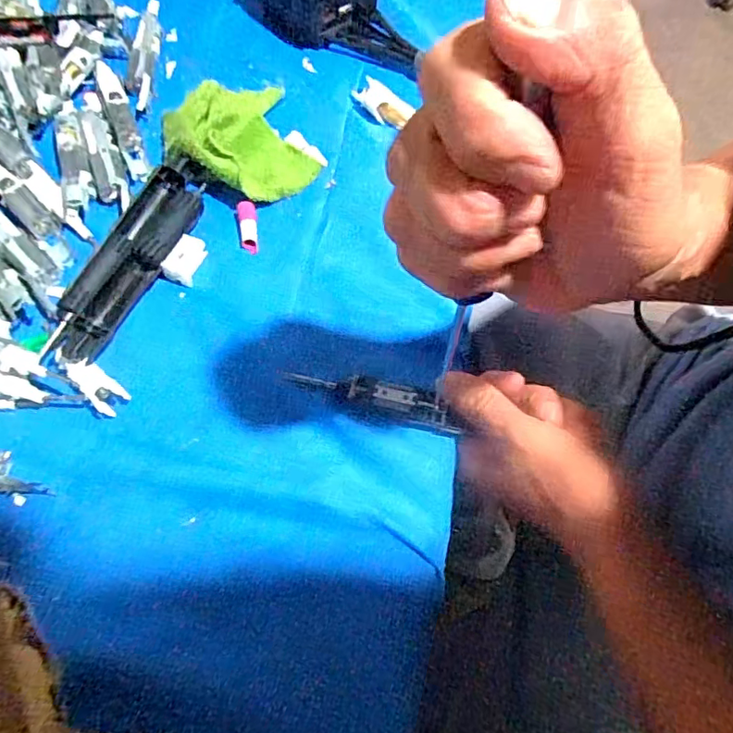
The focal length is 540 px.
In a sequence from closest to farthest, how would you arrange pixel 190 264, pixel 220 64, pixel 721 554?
pixel 721 554 < pixel 190 264 < pixel 220 64

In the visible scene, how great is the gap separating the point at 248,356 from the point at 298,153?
16.5cm

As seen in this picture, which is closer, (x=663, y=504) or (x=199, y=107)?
(x=663, y=504)

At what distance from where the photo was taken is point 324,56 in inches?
17.46

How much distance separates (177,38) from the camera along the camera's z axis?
0.452 metres

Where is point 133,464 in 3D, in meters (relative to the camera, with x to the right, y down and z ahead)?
(-0.128, 0.054, 0.296)

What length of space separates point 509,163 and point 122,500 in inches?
10.15

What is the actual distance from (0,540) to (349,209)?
286 millimetres

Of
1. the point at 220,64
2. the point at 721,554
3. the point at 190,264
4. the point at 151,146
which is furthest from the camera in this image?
the point at 220,64

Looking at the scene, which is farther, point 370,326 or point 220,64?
point 220,64

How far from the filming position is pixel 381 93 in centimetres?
40.6

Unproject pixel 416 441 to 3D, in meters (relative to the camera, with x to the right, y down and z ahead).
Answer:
(0.028, 0.043, 0.302)

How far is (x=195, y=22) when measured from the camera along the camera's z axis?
0.466 meters

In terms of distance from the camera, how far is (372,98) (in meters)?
0.407

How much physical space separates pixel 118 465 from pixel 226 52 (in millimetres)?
349

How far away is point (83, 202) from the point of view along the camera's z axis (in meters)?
0.357

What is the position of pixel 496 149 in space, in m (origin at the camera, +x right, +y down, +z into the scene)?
(0.033, -0.055, 0.135)

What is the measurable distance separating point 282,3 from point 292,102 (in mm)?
100

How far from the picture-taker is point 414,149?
0.150 metres

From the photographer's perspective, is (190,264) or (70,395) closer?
(70,395)

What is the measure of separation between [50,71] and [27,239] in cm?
13.2

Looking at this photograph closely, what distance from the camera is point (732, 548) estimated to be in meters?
0.286

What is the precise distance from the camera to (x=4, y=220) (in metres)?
0.349
